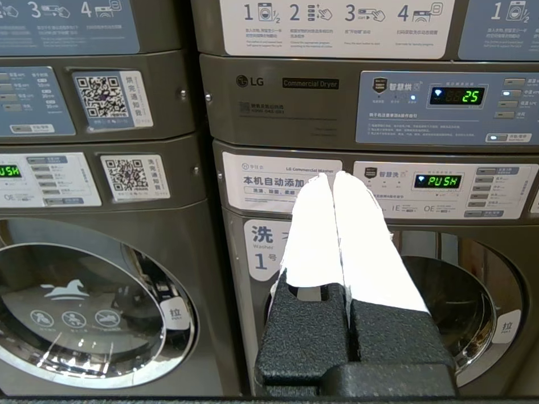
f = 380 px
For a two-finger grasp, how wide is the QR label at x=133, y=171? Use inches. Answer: 3.8 in
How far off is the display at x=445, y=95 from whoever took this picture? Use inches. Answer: 19.9 in
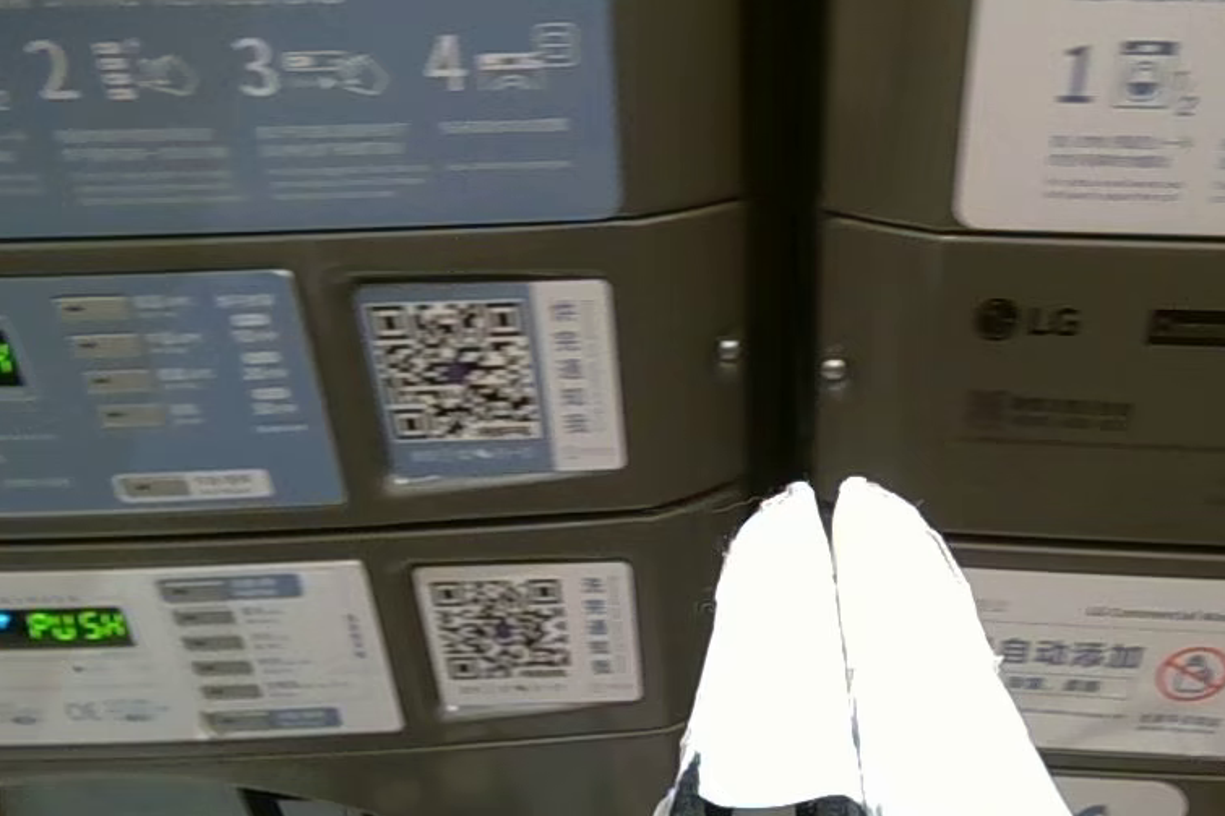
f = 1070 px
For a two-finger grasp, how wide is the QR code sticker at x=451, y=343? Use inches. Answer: 2.5 in
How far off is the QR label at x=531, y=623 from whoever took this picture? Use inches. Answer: 20.2 in
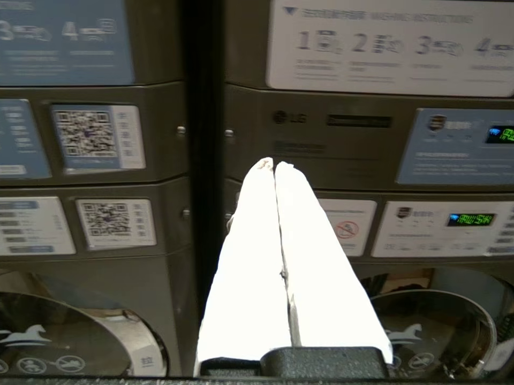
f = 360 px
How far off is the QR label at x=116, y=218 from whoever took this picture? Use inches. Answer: 20.0 in
